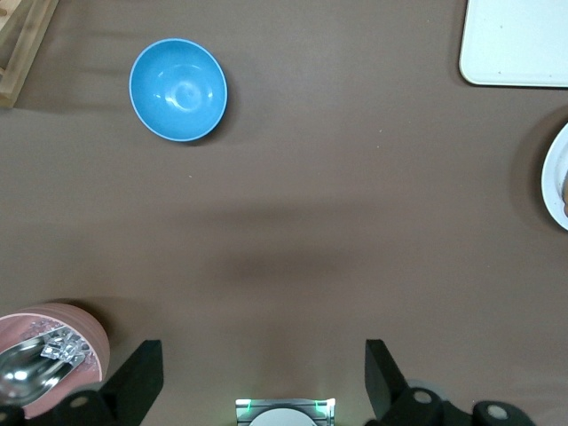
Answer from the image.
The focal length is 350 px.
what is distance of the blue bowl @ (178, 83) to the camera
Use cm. 50.2 cm
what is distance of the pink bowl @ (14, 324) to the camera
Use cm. 55.8 cm
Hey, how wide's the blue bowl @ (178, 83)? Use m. 0.131 m
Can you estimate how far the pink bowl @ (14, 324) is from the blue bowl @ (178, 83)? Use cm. 47.3 cm
